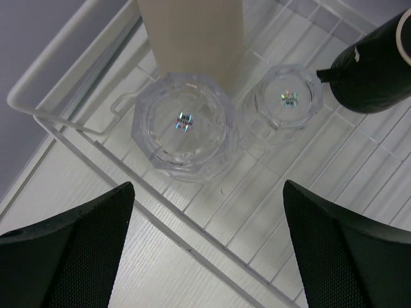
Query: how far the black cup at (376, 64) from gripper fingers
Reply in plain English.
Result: The fingertips are 15.7 centimetres from the black cup at (376, 64).
